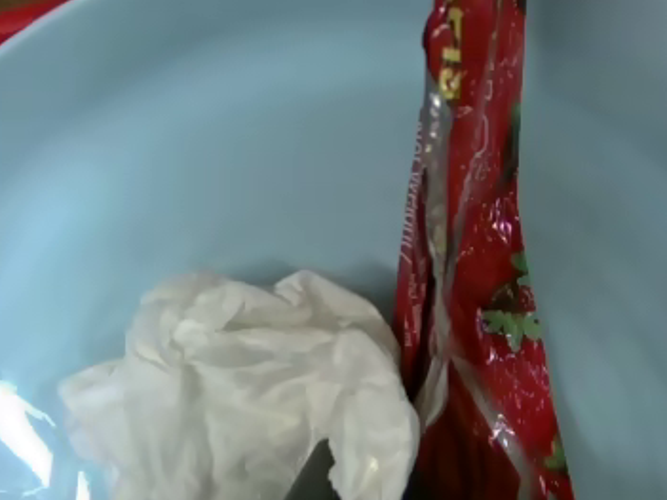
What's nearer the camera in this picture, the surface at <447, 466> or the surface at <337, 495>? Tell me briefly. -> The closer one is the surface at <337, 495>.
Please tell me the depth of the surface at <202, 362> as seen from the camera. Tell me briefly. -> The depth is 10.2 centimeters.
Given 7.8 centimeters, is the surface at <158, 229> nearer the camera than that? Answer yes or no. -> no
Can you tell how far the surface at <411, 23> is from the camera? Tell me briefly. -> Estimated at 11.0 centimeters.
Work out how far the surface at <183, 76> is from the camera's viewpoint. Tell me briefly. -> The surface at <183, 76> sits about 11.2 centimeters away.
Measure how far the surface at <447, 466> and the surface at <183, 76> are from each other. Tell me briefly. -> Somewhere around 8.1 centimeters.
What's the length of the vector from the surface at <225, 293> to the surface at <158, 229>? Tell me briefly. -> 1.7 centimeters or so.
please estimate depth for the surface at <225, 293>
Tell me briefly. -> 10.5 centimeters or so.
